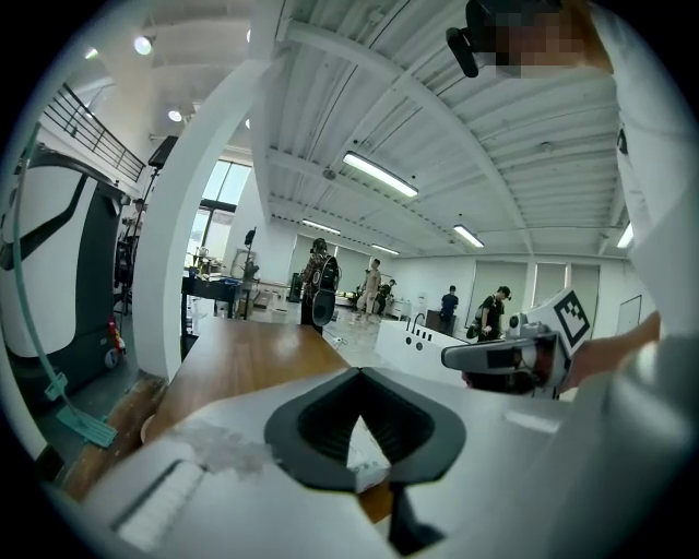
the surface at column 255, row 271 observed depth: 2.6 meters
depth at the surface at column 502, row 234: 2.9 meters
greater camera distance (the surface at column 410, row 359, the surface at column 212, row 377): The surface at column 410, row 359
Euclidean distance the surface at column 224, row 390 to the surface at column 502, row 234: 4.8 meters
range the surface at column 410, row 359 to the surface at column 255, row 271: 2.9 meters
